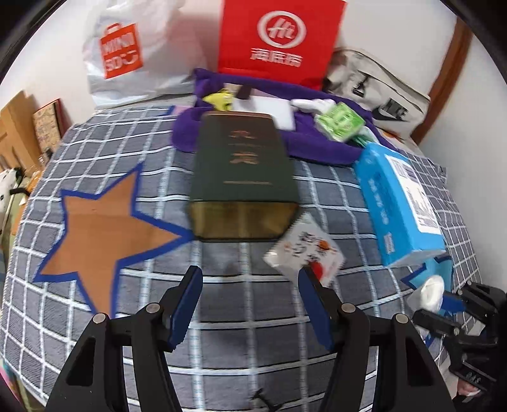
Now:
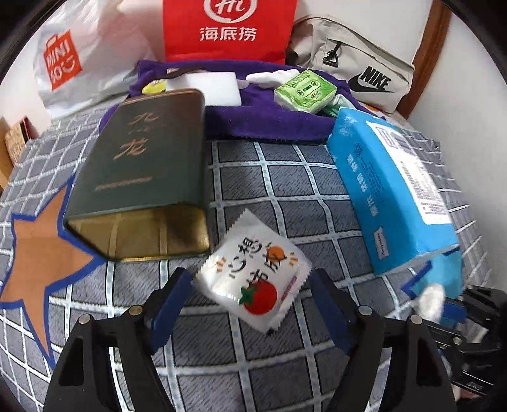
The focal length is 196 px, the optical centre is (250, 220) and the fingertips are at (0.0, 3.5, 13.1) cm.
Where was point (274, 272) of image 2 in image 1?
[323, 257]
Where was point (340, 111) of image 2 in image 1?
[367, 144]
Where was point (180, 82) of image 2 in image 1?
[250, 104]
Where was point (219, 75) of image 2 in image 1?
[278, 101]
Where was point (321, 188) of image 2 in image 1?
[349, 201]
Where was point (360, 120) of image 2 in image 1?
[381, 154]
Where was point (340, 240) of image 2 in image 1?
[361, 239]
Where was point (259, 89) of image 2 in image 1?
[300, 113]
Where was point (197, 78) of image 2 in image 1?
[262, 101]
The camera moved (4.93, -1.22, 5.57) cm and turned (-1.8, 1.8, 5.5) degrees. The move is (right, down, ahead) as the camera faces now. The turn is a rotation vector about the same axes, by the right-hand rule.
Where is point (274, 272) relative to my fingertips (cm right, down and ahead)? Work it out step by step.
Same point in image 1: (323, 257)
Lens distortion: too large to triangulate
Depth by eye ≈ 12.4 cm
Right of the camera = (x - centre x) × depth / focal length = (274 - 250) × 12.4 / 196 = 1.5 cm
Down from the camera = (y - centre y) × depth / focal length = (272 - 220) × 12.4 / 196 = 3.3 cm
Offset = (right, down, depth) - fingertips = (1.5, 3.3, 12.4) - (0.0, 3.5, 13.1) = (1.5, -0.2, -0.7) cm
Would the fingertips close on that exact spot? yes
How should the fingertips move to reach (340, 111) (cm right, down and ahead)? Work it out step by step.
Same point in image 1: (367, 144)
Lens distortion: large, but it mostly cancels out here
With the camera's turn undone = (367, 144) rotated by (1.8, -1.8, -5.5) degrees = (352, 128)
Parallax in y = 128 - 111 = 17 px
Pixels from centre = 128 - 220 = -92 px
Depth = (focal length × move down - pixels from centre × move ahead) / parallax = (196 × (-1.22) - (-92) × 5.57) / 17 = (-239.12 - (-512.44)) / 17 = 273.32 / 17 = 16.1 cm
Right of the camera ≈ 9.2 cm
Down from the camera ≈ -11.1 cm
Offset = (right, down, depth) - fingertips = (9.2, -11.1, 16.1) - (0.0, 3.5, 13.1) = (9.2, -14.6, 3.0) cm
Would the fingertips close on that exact spot? no
